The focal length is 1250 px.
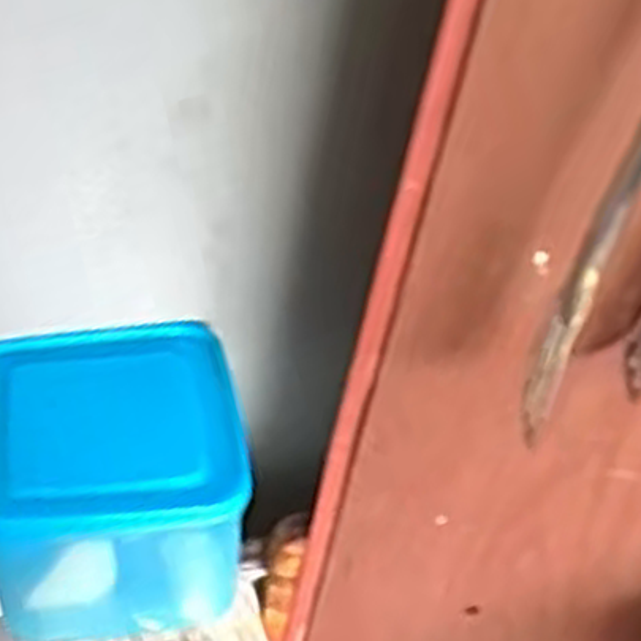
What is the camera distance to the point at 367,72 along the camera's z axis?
0.60 m

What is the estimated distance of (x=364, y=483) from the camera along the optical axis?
58.8cm

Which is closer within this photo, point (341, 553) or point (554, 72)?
point (554, 72)

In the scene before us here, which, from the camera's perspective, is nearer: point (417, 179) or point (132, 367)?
point (417, 179)

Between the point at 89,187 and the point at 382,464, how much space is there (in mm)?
188

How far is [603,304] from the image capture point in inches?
20.55

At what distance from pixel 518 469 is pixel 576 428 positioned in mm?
35

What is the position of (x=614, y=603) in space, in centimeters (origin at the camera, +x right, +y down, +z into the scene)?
(15.3, 14.9, 68.2)

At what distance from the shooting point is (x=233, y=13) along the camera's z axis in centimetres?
53.1

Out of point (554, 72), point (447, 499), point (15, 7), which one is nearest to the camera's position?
point (554, 72)

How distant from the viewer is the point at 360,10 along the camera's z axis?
57.3 cm

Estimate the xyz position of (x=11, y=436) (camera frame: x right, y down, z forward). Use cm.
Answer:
(-14.4, 5.4, 57.5)

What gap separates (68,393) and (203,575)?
0.364 ft

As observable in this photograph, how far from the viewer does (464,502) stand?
60.8 centimetres

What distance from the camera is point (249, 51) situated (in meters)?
0.55

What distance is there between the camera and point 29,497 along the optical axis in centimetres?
54.3

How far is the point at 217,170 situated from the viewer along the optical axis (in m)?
0.58

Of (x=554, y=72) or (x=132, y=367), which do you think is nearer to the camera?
(x=554, y=72)

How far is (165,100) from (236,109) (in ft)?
0.11

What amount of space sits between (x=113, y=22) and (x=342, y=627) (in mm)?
336

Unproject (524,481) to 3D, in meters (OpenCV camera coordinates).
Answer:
(0.094, 0.075, 0.603)

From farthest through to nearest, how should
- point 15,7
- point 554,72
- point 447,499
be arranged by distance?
point 447,499 > point 15,7 > point 554,72

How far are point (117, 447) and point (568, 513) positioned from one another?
0.723ft
